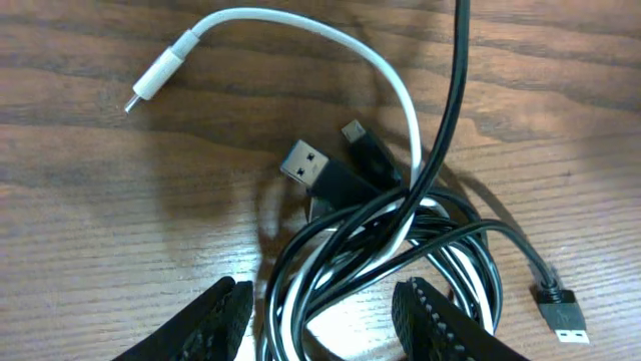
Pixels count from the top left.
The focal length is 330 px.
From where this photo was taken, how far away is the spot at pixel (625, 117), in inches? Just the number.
6
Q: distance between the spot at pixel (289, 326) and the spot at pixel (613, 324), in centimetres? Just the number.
18
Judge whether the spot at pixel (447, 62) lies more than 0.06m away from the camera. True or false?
true
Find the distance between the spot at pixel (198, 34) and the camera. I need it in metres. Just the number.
0.11
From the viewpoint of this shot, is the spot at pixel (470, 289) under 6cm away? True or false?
false
